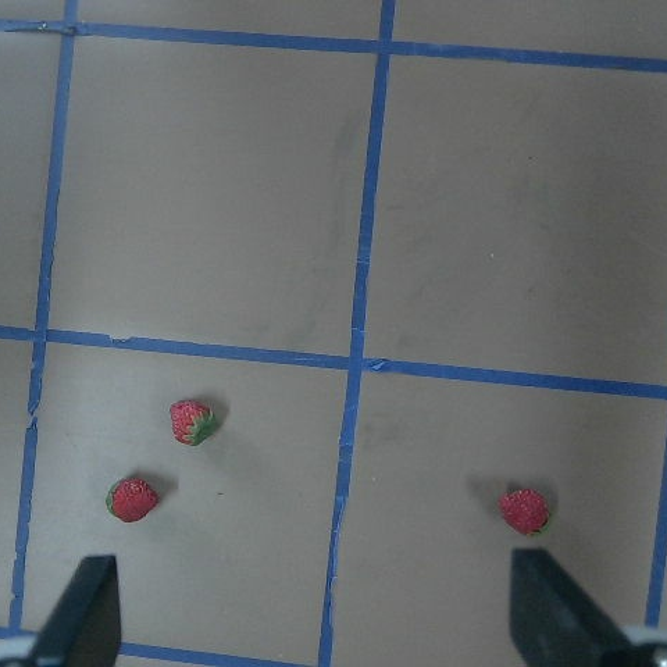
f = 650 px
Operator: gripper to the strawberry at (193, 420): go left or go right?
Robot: Should be left.
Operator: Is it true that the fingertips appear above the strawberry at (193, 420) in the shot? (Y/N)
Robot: N.
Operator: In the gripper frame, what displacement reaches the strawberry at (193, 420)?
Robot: Move 2.5 inches to the left, 1.4 inches down and 12.0 inches forward.
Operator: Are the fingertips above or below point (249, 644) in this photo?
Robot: The fingertips appear above point (249, 644) in the photo.
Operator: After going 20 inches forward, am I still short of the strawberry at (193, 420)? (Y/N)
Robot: N
